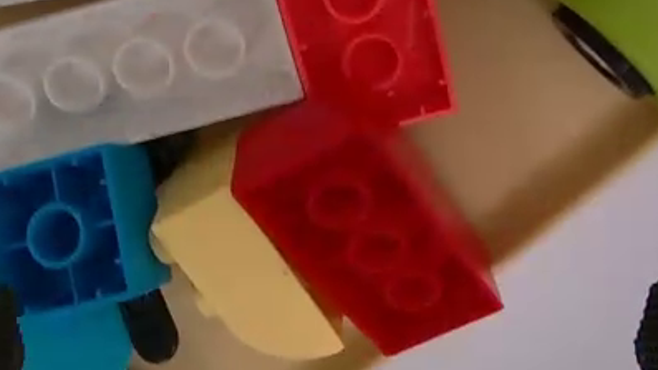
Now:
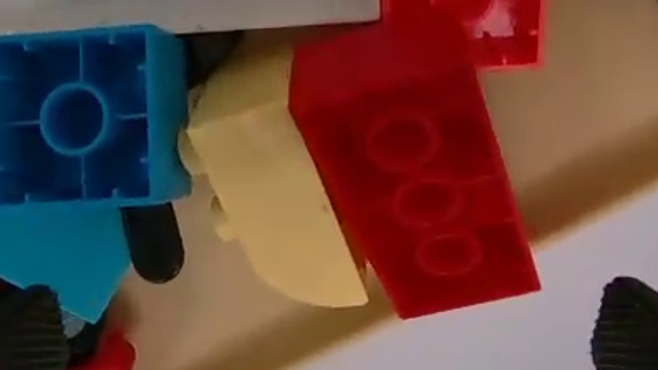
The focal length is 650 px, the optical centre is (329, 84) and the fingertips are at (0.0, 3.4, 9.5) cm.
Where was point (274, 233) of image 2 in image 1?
[246, 302]
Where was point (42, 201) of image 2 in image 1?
[40, 310]
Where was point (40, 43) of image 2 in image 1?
[17, 176]
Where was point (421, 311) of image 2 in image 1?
[402, 346]
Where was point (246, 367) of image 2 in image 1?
out of view
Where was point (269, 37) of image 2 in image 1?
[217, 129]
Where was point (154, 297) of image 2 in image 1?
out of view
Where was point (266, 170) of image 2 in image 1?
[227, 249]
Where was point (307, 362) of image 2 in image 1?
out of view
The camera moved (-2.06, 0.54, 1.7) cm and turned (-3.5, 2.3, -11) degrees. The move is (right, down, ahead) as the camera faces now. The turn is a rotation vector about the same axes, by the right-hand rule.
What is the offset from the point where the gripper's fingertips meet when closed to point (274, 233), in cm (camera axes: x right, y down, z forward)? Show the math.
In image 1: (246, 302)
Lens distortion: small
Corrected for the turn = (246, 302) rotated by (3.5, -2.3, 11) degrees = (185, 238)
Parallax in x = 185 - 274 = -89 px
Pixels from centre = 185 - 329 = -144 px
Depth = (focal length × move right - pixels from centre × move ahead) / parallax = (650 × (-2.06) - (-144) × 1.7) / (-89) = (-1339 - (-244.8)) / (-89) = -1094.2 / (-89) = 12.3 cm
Right of the camera = (x - centre x) × depth / focal length = (274 - 329) × 12.3 / 650 = -1.0 cm
Down from the camera = (y - centre y) × depth / focal length = (233 - 84) × 12.3 / 650 = 2.8 cm
Offset = (right, down, depth) - fingertips = (-1.0, 2.8, 12.3) - (0.0, 3.4, 9.5) = (-1.0, -0.6, 2.8) cm
Would the fingertips close on that exact spot? no
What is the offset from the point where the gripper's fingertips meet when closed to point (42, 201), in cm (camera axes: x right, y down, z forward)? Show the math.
In image 1: (40, 310)
Lens distortion: small
Corrected for the turn = (40, 310) rotated by (3.5, -2.3, 11) degrees = (-21, 209)
Parallax in x = -21 - 42 = -63 px
Pixels from centre = -21 - 329 = -350 px
Depth = (focal length × move right - pixels from centre × move ahead) / parallax = (650 × (-2.06) - (-350) × 1.7) / (-63) = (-1339 - (-595)) / (-63) = -744 / (-63) = 11.8 cm
Right of the camera = (x - centre x) × depth / focal length = (42 - 329) × 11.8 / 650 = -5.2 cm
Down from the camera = (y - centre y) × depth / focal length = (201 - 84) × 11.8 / 650 = 2.1 cm
Offset = (right, down, depth) - fingertips = (-5.2, 2.1, 11.8) - (0.0, 3.4, 9.5) = (-5.2, -1.3, 2.3) cm
Would the fingertips close on that exact spot? no
